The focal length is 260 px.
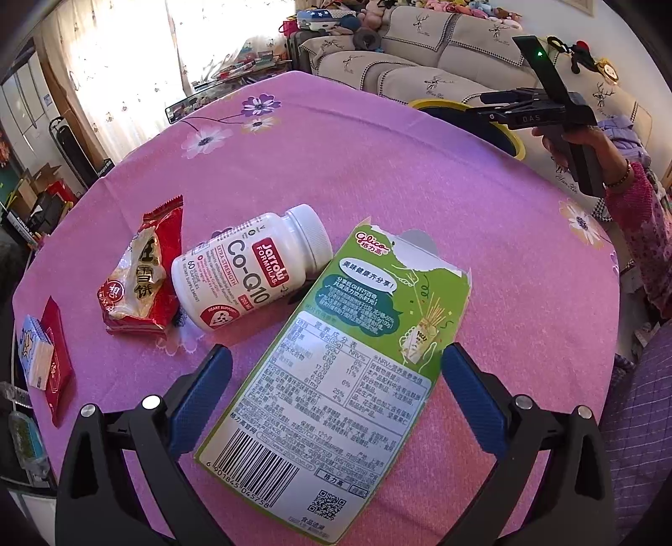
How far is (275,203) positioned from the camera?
19.7cm

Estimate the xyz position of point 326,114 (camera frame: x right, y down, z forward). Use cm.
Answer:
(-0.9, -20.2, 27.6)

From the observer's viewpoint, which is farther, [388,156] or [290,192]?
[388,156]

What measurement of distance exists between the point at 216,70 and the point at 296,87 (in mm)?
2527

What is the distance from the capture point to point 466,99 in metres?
0.901

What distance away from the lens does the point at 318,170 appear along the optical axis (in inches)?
8.49

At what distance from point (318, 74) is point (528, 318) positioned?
2257 mm

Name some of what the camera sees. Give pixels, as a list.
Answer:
- green box (336, 374)

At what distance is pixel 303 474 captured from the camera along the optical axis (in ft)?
0.260

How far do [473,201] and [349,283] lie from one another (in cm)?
14.7

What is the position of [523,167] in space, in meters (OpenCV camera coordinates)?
(0.224, -0.129, 0.222)

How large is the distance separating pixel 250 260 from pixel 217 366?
0.050m

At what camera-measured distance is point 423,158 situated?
0.727 ft

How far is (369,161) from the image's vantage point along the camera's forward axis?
219mm

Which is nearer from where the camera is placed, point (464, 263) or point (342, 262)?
point (342, 262)

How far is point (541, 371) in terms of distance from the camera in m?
0.116

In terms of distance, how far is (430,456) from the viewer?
0.334 ft

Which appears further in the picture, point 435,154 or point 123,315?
point 435,154
